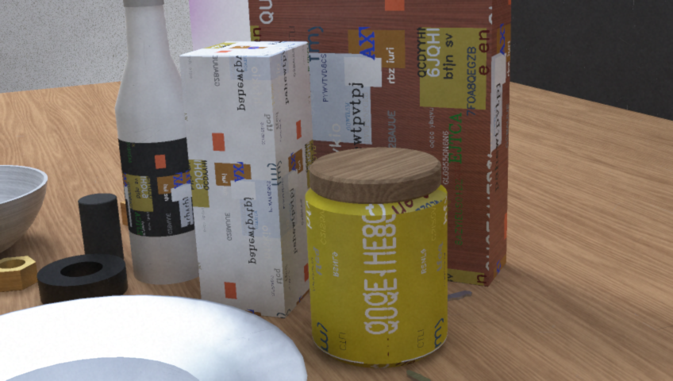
1. The bottle @ (155,152) and the surface at (357,308): which is further from the camera?
bottle @ (155,152)
2. If I'm looking through this camera, how far away is the cylinder @ (101,225), in cm?
70.6
3. Camera distance of the nut @ (17,273), in cm?
67.2
4. Camera distance of the surface at (46,151), in cm?
113.1
5. what depth is the surface at (574,336) at
[cm]
56.4
